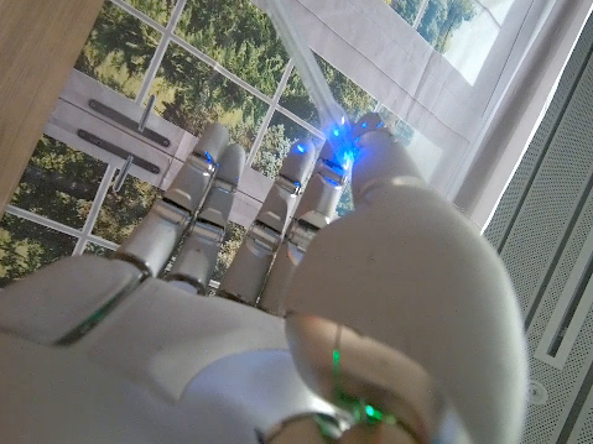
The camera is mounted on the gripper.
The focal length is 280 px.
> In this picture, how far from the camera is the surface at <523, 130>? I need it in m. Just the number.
0.709
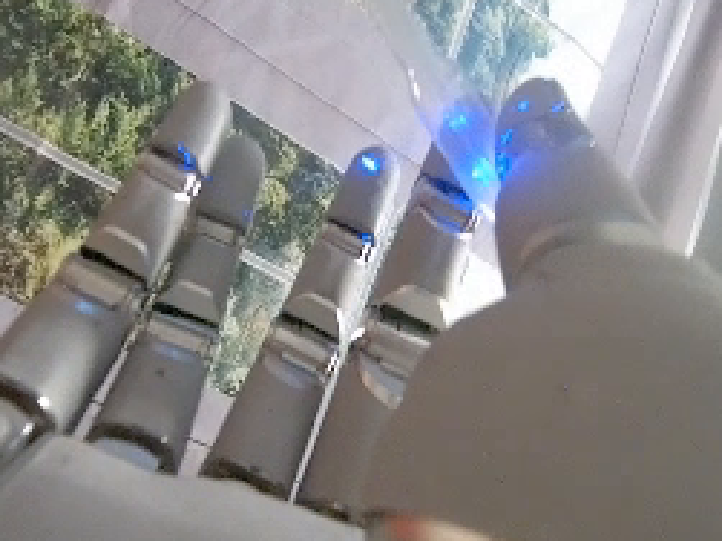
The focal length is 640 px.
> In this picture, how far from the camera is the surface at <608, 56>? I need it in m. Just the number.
0.820
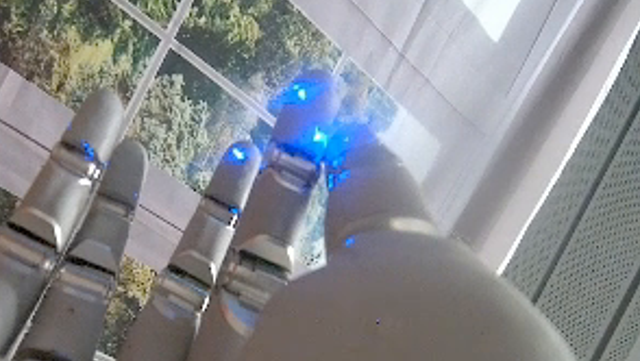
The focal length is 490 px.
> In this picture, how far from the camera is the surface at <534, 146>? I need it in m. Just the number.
0.828
